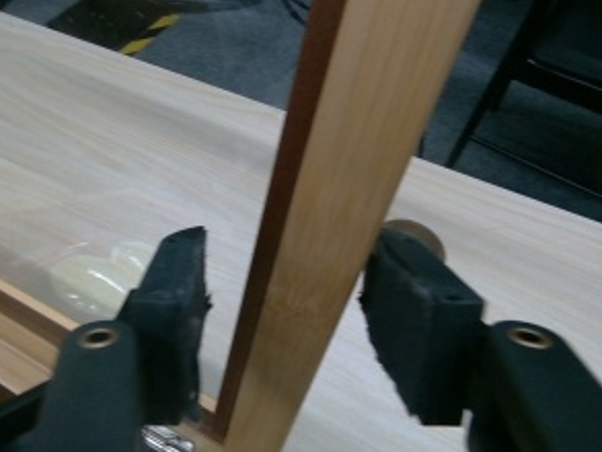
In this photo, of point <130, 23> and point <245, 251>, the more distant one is point <130, 23>.
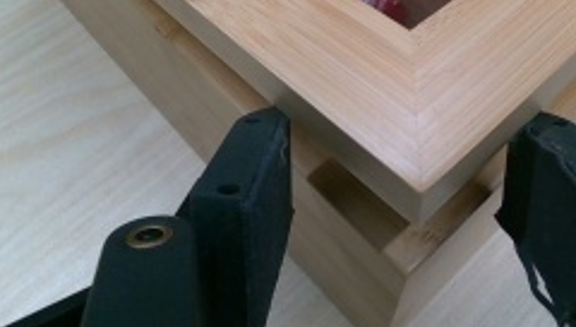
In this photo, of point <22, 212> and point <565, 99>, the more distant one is point <22, 212>.
